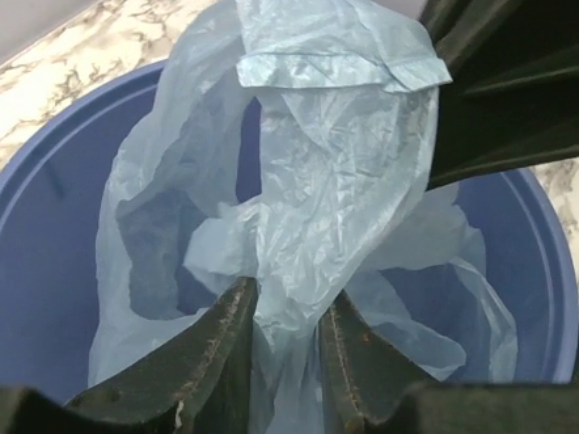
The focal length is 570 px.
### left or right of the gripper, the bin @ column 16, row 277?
Left, judging by the image.

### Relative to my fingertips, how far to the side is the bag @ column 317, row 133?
0.8 centimeters right or so.

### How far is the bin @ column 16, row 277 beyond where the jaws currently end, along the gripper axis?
About 5.5 centimeters.

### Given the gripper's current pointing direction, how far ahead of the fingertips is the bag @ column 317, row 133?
The bag @ column 317, row 133 is 1.5 centimeters ahead.

